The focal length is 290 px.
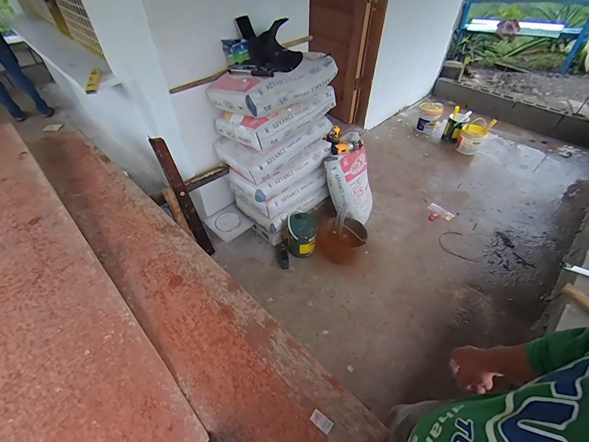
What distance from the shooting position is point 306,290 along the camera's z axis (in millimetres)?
1579

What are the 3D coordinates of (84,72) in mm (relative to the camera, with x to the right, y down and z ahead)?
(-1306, -926, 1777)

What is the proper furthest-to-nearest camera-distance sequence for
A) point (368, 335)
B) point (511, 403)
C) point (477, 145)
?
point (477, 145)
point (368, 335)
point (511, 403)

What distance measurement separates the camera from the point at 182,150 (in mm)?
1489

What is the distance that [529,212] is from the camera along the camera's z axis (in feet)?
6.230

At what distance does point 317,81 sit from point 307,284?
1038 mm

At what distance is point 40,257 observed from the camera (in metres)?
1.037

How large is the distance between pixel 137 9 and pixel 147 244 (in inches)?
35.44

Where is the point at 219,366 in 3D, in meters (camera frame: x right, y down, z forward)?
(-0.207, 0.402, 0.791)

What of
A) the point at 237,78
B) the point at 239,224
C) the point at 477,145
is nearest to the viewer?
the point at 237,78

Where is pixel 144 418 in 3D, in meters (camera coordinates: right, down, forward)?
(-0.368, 0.484, 0.700)

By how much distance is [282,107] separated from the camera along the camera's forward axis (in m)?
1.277

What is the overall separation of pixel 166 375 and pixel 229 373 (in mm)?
170

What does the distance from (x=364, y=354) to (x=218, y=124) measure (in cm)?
132.6

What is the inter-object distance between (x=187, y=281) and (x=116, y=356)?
286 millimetres

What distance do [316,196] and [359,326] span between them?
2.653 feet

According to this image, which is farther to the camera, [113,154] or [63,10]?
[113,154]

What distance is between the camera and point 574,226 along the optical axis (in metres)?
1.804

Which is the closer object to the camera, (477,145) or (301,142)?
(301,142)

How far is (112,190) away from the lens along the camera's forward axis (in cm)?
141.4

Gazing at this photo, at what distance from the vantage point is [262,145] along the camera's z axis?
50.92 inches

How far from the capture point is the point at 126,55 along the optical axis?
1.415 metres
